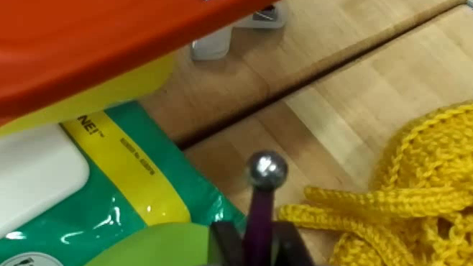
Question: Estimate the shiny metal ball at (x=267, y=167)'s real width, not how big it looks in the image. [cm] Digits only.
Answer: 1.1

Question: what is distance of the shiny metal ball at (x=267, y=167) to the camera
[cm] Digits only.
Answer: 15.1

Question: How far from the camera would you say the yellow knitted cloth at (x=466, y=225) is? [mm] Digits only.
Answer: 242

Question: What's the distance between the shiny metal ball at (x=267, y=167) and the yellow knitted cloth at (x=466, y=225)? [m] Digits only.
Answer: 0.143

